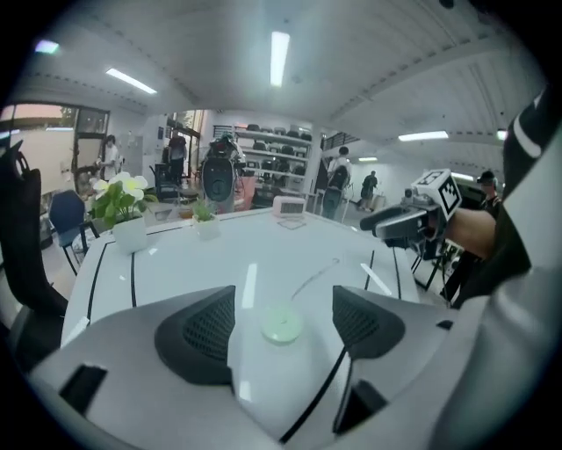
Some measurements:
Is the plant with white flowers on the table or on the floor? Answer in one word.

Table

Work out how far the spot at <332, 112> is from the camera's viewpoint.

2.745 m

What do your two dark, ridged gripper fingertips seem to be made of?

Black rubber or plastic

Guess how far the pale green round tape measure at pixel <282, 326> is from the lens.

0.142 m

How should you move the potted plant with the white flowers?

Grip the pot gently, keeping it upright

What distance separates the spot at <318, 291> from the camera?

0.207 m

